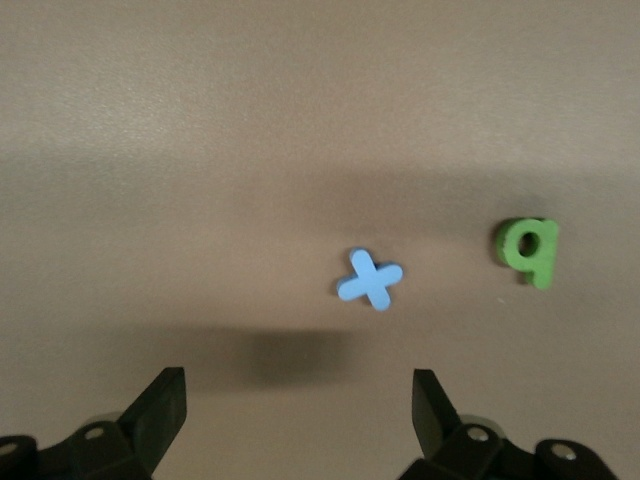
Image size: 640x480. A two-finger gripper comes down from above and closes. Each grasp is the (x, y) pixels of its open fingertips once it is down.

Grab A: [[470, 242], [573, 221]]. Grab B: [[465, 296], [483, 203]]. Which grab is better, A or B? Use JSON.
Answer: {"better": "A", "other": "misses"}

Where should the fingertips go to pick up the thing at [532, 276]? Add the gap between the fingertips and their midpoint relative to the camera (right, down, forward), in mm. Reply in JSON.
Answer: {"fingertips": [[473, 251], [568, 251]], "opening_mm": 45, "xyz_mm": [91, 3, 178]}

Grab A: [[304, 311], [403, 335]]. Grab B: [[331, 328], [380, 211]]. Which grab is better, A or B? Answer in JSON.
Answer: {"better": "B", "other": "misses"}

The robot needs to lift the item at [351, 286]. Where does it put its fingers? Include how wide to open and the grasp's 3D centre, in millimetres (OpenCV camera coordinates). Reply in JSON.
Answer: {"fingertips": [[319, 259], [415, 291]], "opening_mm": 47, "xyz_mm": [21, 14, 177]}

